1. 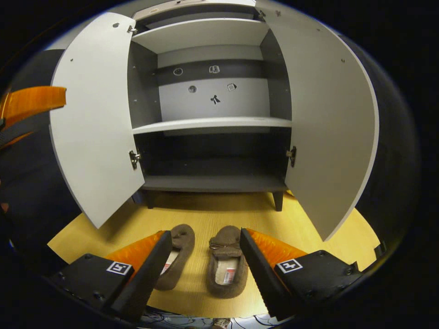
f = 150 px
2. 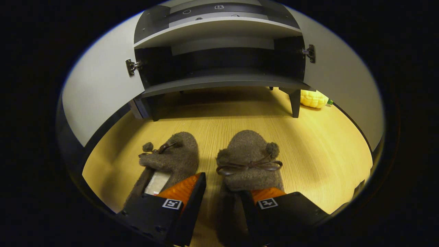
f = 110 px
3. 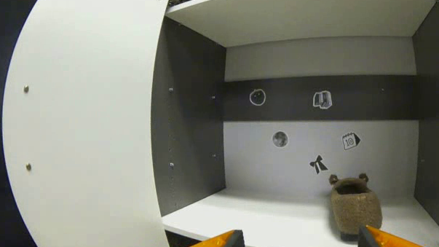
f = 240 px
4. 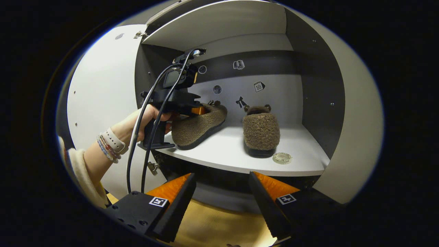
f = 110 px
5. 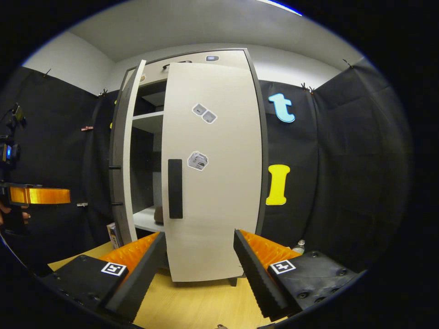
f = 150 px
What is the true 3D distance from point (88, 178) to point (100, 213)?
Approx. 37.1 centimeters.
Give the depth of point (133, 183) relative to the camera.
Approx. 55.6 centimeters.
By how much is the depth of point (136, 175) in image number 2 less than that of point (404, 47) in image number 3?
21.9 centimeters.
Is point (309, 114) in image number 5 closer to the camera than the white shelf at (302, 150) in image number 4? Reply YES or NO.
NO.
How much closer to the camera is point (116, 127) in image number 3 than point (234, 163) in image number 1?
23.8 centimeters.
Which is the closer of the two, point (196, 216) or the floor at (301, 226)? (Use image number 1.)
The floor at (301, 226).
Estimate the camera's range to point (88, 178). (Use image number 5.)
Approx. 87.6 centimeters.
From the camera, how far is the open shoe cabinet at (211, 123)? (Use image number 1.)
Approx. 36.0 centimeters.
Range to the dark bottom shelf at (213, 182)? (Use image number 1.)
Approx. 44.3 centimeters.
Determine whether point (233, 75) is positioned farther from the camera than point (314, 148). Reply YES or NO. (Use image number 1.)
YES.
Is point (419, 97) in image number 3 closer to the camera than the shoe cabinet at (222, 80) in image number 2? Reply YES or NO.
NO.
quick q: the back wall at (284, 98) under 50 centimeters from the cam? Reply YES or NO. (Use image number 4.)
YES.
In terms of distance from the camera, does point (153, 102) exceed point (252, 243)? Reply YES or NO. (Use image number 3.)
YES.
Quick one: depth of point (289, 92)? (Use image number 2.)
Approx. 24.7 centimeters.
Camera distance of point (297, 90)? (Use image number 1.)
Approx. 27.2 centimeters.
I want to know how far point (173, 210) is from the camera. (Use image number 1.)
Approx. 47.8 centimeters.
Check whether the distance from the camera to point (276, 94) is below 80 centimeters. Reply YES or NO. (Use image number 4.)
YES.
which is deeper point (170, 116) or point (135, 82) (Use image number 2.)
Point (170, 116).
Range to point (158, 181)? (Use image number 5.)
Approx. 71.9 centimeters.
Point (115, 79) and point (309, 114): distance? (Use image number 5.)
Approx. 191.3 centimeters.
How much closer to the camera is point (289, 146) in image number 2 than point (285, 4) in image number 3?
17.5 centimeters.
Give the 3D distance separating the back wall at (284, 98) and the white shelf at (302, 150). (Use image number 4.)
Approx. 23.8 centimeters.
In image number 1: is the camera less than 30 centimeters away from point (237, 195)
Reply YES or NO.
NO.
